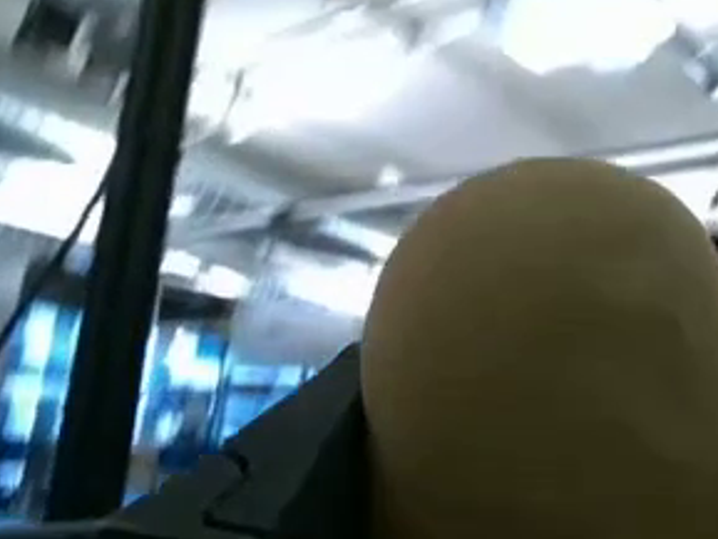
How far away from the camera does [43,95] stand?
11.556 feet

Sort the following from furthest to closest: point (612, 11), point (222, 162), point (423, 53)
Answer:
point (222, 162) > point (423, 53) > point (612, 11)

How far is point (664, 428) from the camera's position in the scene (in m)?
0.075

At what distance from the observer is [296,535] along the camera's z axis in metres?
0.071

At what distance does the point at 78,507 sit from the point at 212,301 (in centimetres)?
431.3

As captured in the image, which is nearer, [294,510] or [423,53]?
[294,510]

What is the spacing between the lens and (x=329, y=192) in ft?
14.568

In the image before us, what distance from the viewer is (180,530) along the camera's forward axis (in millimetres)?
64

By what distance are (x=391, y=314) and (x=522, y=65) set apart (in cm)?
330.2

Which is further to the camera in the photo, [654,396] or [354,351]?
[354,351]

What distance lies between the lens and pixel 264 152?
4171mm

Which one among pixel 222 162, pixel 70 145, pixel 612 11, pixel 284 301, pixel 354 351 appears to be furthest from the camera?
pixel 284 301

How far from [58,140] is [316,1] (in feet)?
4.745

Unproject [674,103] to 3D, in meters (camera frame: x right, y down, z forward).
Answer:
(1.384, -0.731, 3.348)

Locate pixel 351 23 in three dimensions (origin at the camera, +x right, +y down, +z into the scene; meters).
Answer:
(-0.022, -0.935, 3.059)

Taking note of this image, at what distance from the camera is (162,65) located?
0.565 meters

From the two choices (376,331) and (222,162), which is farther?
(222,162)

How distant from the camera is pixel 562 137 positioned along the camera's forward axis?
3.758m

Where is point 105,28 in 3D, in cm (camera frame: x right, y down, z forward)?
(-96.0, -93.1, 323.0)

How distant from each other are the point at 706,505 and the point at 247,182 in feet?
14.082

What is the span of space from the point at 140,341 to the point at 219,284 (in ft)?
14.165

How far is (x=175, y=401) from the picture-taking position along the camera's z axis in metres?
4.587

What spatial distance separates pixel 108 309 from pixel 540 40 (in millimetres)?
2490
